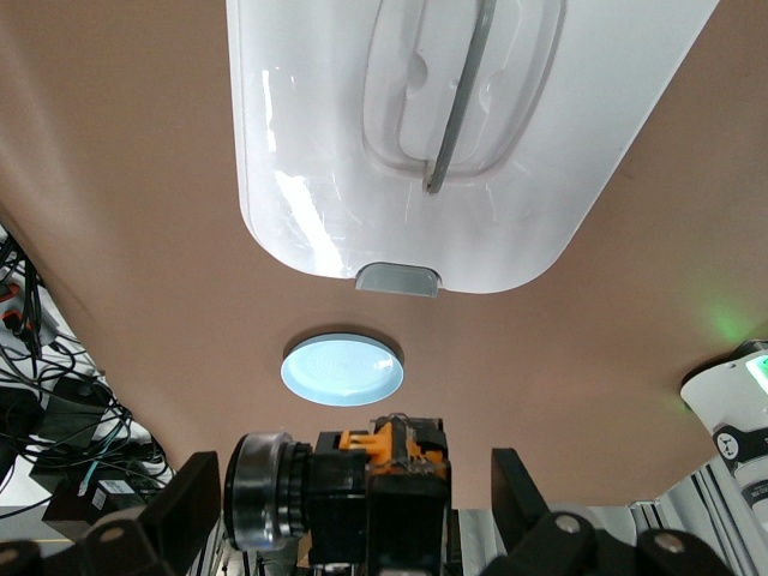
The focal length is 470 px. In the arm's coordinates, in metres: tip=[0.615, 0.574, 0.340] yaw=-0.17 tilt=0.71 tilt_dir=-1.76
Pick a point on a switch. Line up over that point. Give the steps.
Switch: at (372, 479)
Where the gripper would land: (356, 458)
Error right in the picture ≈ 0.007 m
Error up in the picture ≈ 0.022 m, after correcting for the viewing angle (in raw pixels, the point is below the landing spot)
Picture right, in the arm's axes = (cos(yaw), sin(yaw)) = (cos(-0.17), sin(-0.17)) = (0.986, -0.169)
Picture up, in the arm's axes = (-sin(yaw), cos(yaw)) = (0.169, 0.986)
Move = error right × picture right + error up × picture up = 0.007 × (0.986, -0.169) + 0.022 × (0.169, 0.986) = (0.011, 0.021) m
New position = tip + move = (0.615, 0.574) + (0.011, 0.021) = (0.626, 0.595) m
Distance to move = √(0.011² + 0.021²) = 0.024 m
Lined up already (within 0.02 m)? 0.024 ≥ 0.02, so no
